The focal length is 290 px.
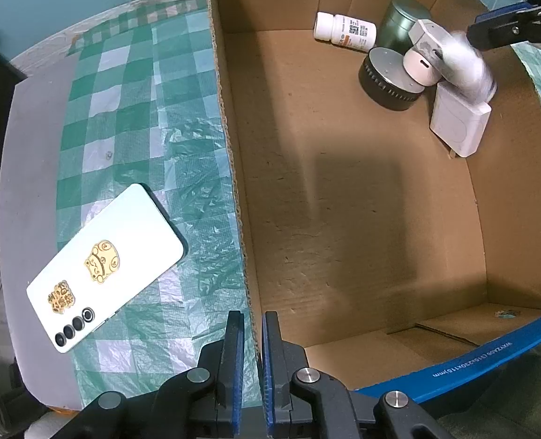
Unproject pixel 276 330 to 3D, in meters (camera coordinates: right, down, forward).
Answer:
(0.003, 0.040, 0.100)

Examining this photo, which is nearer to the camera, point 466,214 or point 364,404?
point 364,404

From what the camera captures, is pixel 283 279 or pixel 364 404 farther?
pixel 283 279

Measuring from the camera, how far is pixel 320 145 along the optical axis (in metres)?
0.228

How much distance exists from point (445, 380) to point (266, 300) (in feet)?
0.452

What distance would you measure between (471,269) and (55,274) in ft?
1.236

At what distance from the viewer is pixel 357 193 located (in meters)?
0.223

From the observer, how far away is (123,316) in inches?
7.89

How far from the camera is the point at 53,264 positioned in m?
0.199

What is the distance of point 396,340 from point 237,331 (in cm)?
13.9

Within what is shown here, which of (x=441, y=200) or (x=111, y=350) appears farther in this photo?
(x=441, y=200)

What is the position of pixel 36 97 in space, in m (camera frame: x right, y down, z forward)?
(-0.268, -0.153, 0.231)

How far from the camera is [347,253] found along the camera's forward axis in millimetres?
215

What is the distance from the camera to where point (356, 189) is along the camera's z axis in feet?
0.732

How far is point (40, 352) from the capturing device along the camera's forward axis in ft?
0.616

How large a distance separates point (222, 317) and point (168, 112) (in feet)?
0.590

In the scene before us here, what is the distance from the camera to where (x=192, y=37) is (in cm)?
24.6

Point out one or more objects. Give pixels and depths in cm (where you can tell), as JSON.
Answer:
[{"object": "white phone", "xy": [106, 266], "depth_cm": 20.3}, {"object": "white adapter", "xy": [457, 123], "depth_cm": 19.6}, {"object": "cardboard box", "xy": [509, 238]}]
